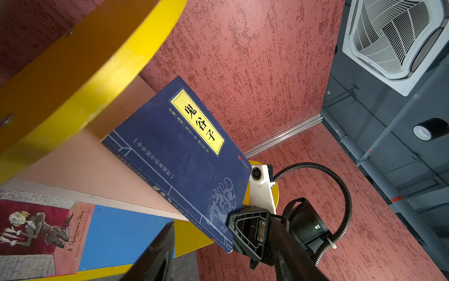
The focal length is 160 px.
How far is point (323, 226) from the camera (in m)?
0.28
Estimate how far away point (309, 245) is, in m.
0.28
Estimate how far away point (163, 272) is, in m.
0.08
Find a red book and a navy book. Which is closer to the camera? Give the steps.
Red book: pixel (36, 228), depth ≈ 26.6 cm
Navy book: pixel (185, 150), depth ≈ 18.0 cm
Depths: 18.0 < 26.6
Closer to the camera: navy book
